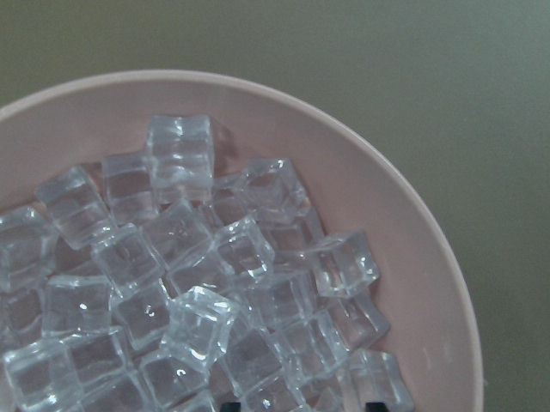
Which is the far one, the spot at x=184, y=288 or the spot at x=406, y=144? The spot at x=406, y=144
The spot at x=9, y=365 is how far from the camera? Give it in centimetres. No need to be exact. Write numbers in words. Fourteen centimetres
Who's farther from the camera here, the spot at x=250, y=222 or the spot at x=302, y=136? The spot at x=250, y=222
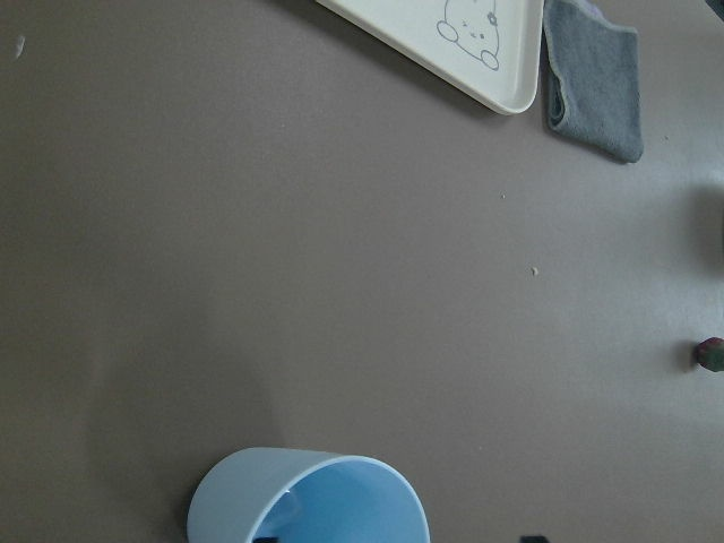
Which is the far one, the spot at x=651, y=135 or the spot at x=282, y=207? The spot at x=651, y=135
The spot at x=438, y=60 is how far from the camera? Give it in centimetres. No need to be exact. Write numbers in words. Thirty-four centimetres
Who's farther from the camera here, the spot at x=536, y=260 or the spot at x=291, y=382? The spot at x=536, y=260
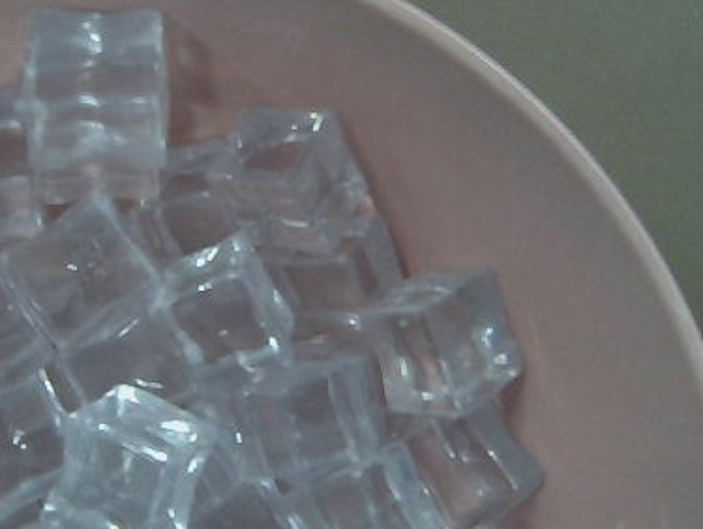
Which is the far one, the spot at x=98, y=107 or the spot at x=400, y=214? The spot at x=400, y=214
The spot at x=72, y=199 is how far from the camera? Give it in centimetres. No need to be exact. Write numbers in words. Sixteen centimetres
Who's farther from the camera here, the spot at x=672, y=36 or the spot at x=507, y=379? The spot at x=672, y=36
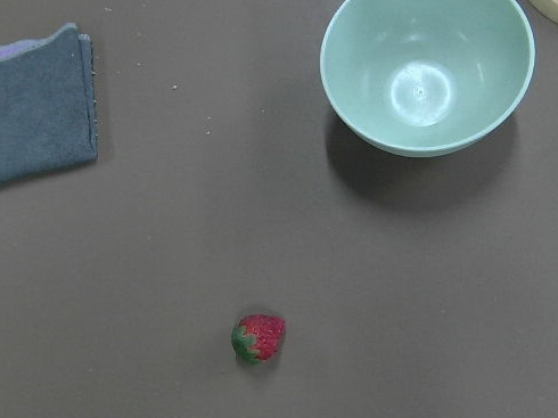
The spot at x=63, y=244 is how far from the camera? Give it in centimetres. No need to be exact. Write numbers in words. Forty-two centimetres
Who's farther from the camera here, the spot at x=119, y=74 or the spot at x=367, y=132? The spot at x=119, y=74
